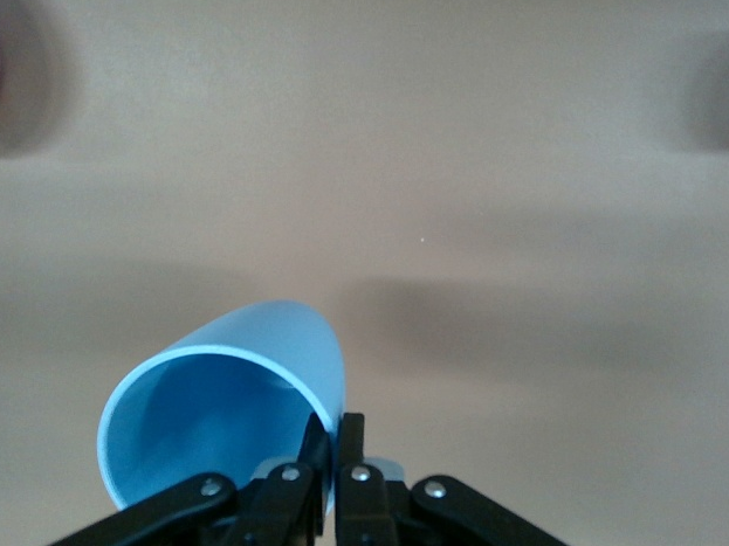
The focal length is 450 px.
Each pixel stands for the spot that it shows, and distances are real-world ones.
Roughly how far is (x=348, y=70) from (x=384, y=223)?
114mm

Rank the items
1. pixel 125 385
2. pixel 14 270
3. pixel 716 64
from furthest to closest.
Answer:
pixel 14 270 → pixel 716 64 → pixel 125 385

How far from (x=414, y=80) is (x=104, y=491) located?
1.525 feet

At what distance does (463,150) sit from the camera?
33.5cm

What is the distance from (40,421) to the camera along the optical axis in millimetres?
414

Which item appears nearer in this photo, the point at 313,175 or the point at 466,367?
the point at 313,175

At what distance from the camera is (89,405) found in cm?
40.7

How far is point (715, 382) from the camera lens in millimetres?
377

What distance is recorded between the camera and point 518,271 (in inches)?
14.11

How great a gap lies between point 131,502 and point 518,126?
32.0cm

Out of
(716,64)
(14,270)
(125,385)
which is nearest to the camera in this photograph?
(125,385)

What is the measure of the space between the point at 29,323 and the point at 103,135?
17.9cm

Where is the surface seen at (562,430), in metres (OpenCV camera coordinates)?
(0.175, 0.140, 0.395)

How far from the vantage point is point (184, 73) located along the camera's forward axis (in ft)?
1.079

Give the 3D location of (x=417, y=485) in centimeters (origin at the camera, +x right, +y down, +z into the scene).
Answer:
(1.3, 5.3, 11.1)

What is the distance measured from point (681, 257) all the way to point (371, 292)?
0.246m

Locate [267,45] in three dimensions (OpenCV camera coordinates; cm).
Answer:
(-6.9, -16.2, 32.2)

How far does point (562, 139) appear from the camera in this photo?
1.084ft

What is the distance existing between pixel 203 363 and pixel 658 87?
1.155ft

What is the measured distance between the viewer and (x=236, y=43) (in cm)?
32.2

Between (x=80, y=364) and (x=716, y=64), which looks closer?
(x=716, y=64)

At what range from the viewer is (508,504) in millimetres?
418

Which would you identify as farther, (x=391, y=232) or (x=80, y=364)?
(x=80, y=364)
